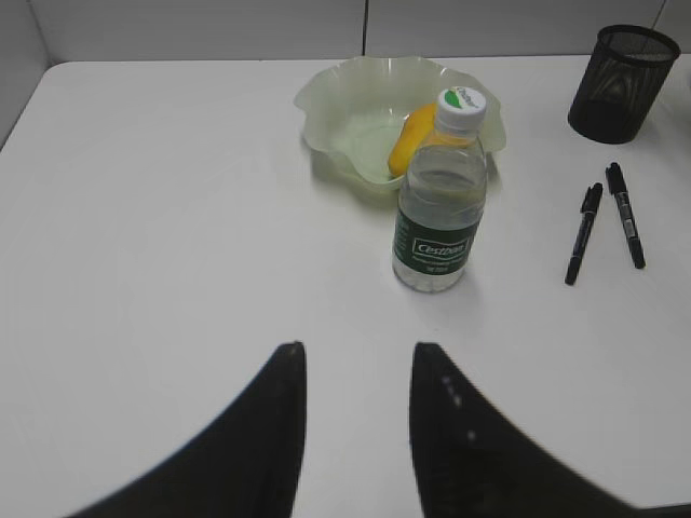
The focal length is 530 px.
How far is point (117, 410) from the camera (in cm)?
35.9
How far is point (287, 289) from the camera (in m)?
0.437
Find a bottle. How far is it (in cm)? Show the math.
Location: (443, 194)
Opposite edges: (403, 181), (484, 197)
Apparent size = √((484 − 403)² + (197 − 181)²) = 83 px
Actual size ≈ 5.8 cm
Depth = focal length × actual size / apparent size = 530 × 5.8 / 83 = 37.0 cm
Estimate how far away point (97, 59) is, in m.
0.669
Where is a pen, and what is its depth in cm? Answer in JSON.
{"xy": [615, 178], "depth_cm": 54.6}
